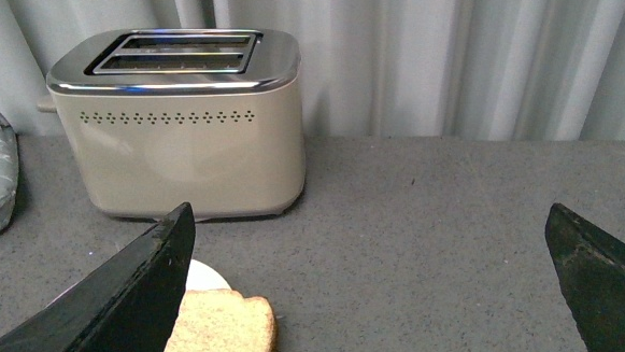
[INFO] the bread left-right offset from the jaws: left by 9.2 centimetres
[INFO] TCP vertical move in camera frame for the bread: down
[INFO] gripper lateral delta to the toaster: left by 15.2 centimetres
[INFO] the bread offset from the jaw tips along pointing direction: 13.8 centimetres
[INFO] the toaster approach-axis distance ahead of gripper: 28.0 centimetres
